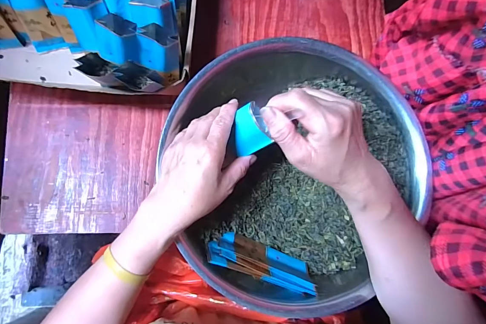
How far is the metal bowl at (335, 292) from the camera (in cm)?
40.1
